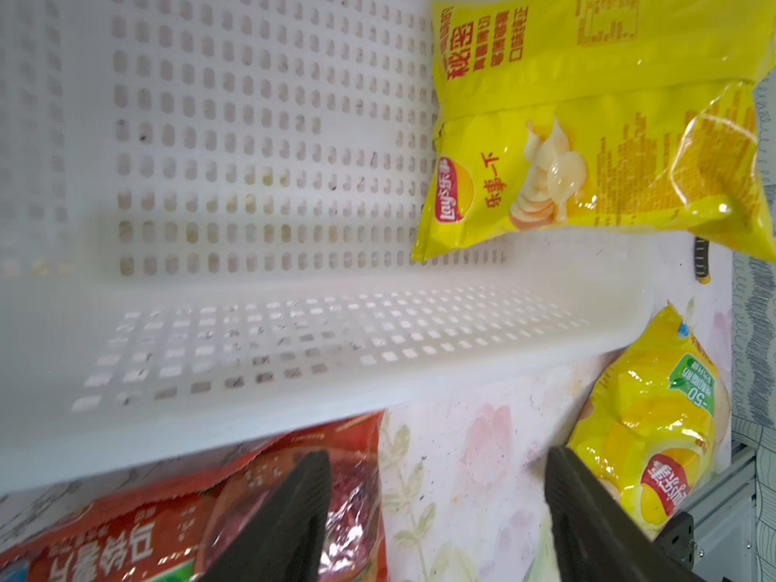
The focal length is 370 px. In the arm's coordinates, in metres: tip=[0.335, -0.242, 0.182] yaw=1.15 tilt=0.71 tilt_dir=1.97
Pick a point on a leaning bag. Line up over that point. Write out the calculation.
Leaning bag: at (589, 117)
Where the gripper would land: (365, 403)
Offset right in the image ≈ 0.113 m
Offset up in the image ≈ 0.125 m
Image right, in the arm's axes = (cos(yaw), sin(yaw)) = (cos(1.15), sin(1.15)) = (0.408, 0.913)
Image up, in the arm's axes = (-sin(yaw), cos(yaw)) = (-0.913, 0.408)
Move = offset right × image right + offset up × image up = 0.113 × (0.408, 0.913) + 0.125 × (-0.913, 0.408) = (-0.068, 0.154) m
Target = tip + move = (0.335, -0.242) + (-0.068, 0.154) = (0.267, -0.088) m
Distance to move = √((-0.068)² + 0.154²) = 0.168 m
Lined up before the move (within 0.02 m)? 0.168 ≥ 0.02, so no
